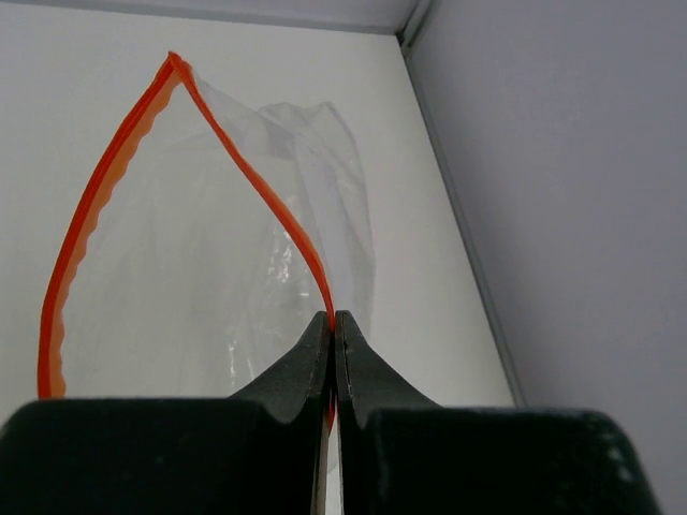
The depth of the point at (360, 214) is 19 inches.
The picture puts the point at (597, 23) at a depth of 15 inches.
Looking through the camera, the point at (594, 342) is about 16 inches away.
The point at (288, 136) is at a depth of 20 inches.
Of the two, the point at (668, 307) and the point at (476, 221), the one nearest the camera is the point at (668, 307).
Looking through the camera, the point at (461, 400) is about 18 inches away.
